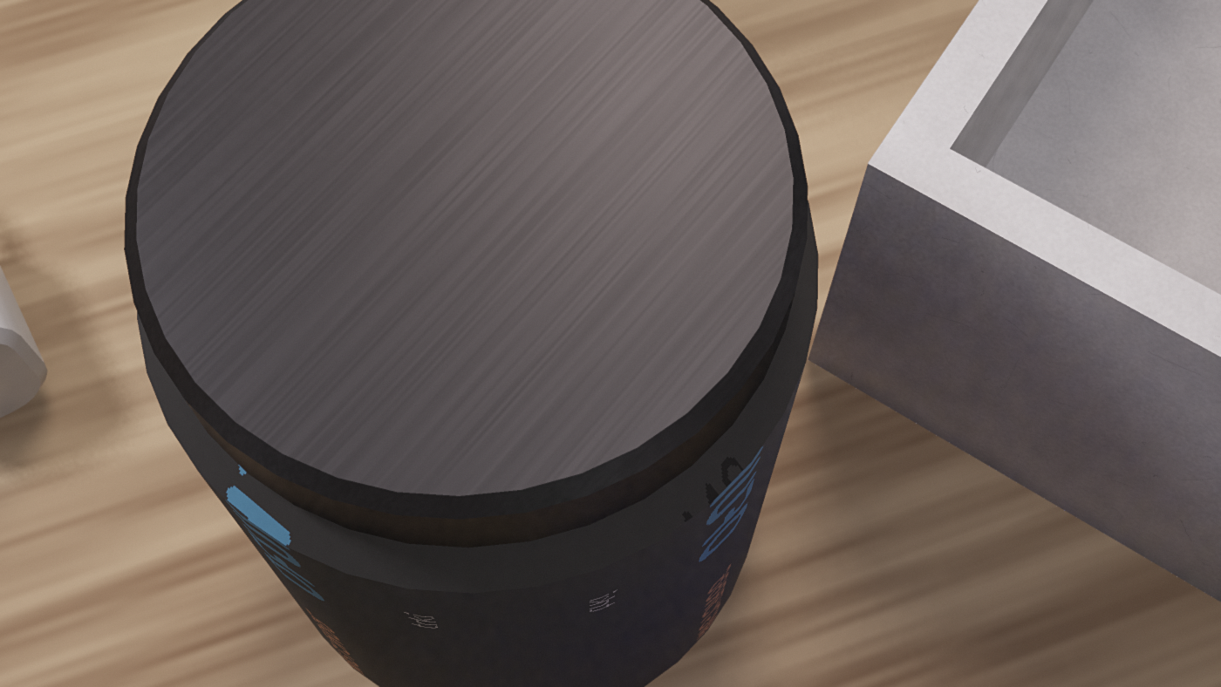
[request] From this vantage point, how far off is the jar located at (480, 319)?
[reply] Approximately 17.3 cm
[request] I want to know how far the surface at (705, 323) is from the camera.
[reply] Approximately 17.3 cm
[request] How far from the camera would you say the surface at (331, 140) is?
[reply] Approximately 18.2 cm
[request] How far into the scene is the surface at (337, 168), counting from the camera?
[reply] Approximately 18.1 cm
[request] How far apart are the jar located at (480, 319) and the surface at (1199, 113) in real space, point to point?
[reply] Approximately 20.4 cm
[request] Camera distance of the surface at (1199, 113)?
[reply] Approximately 31.7 cm
[request] How far does the camera sit from the surface at (1008, 287)?
[reply] Approximately 23.4 cm
